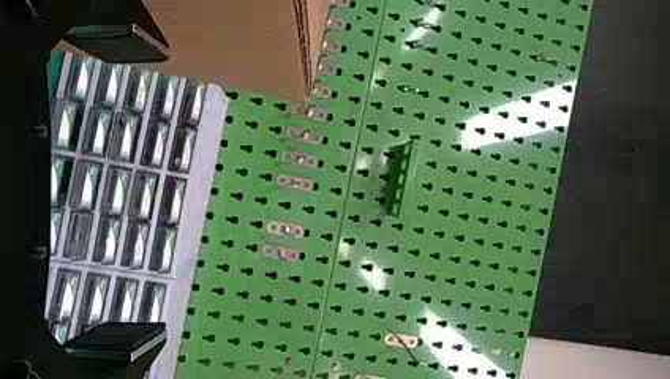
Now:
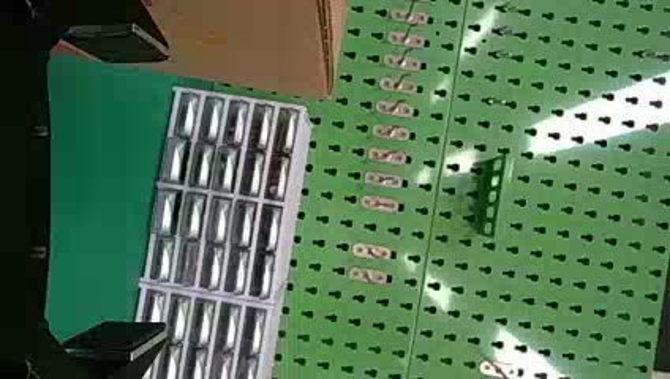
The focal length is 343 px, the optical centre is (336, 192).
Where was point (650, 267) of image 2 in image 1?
[532, 247]
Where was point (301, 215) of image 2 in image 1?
[214, 191]
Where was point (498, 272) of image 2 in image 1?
[404, 250]
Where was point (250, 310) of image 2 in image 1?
[149, 285]
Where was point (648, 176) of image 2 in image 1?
[535, 167]
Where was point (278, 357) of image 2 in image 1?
[187, 335]
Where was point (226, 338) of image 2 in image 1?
[121, 314]
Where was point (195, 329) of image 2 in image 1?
[85, 304]
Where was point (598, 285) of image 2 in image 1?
[489, 262]
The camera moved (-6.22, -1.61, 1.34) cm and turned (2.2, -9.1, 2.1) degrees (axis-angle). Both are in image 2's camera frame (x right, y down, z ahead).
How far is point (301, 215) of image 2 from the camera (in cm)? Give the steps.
Match in image 1: (214, 191)
Lens distortion: small
Corrected for the turn = (214, 191) rotated by (-2.2, 9.1, -2.1) degrees = (273, 207)
Parallax in x = 273 - 301 = -28 px
Pixels from centre = 273 - 336 = -63 px
Depth = (focal length * move right - pixels from centre * move ahead) / parallax = (343 * (-6.22) - (-63) * 1.34) / (-28) = (-2133.46 - (-84.42)) / (-28) = -2049.04 / (-28) = 73.2 cm
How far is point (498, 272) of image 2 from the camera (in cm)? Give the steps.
Match in image 1: (404, 250)
Lens distortion: small
Corrected for the turn = (404, 250) rotated by (-2.2, 9.1, -2.1) degrees = (466, 263)
Parallax in x = 466 - 498 = -32 px
Pixels from centre = 466 - 336 = 130 px
Depth = (focal length * move right - pixels from centre * move ahead) / parallax = (343 * (-6.22) - 130 * 1.34) / (-32) = (-2133.46 - 174.2) / (-32) = -2307.66 / (-32) = 72.1 cm
